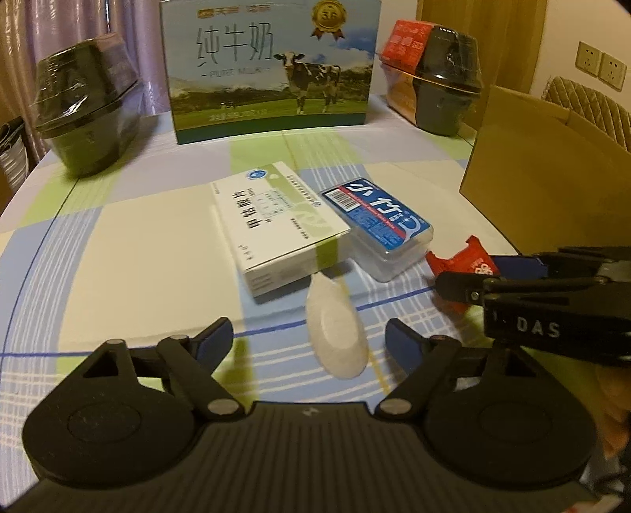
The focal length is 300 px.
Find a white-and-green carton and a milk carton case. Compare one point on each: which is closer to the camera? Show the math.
White-and-green carton: at (283, 236), depth ≈ 18.1 cm
Milk carton case: at (248, 68), depth ≈ 29.8 cm
Compare the depths: 18.1 < 29.8
Closer to the camera: white-and-green carton
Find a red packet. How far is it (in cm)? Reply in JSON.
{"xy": [474, 261], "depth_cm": 17.6}
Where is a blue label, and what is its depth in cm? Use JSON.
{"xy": [379, 214], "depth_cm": 20.4}
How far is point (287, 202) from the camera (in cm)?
20.0
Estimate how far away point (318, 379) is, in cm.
15.2
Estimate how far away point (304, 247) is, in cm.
17.3
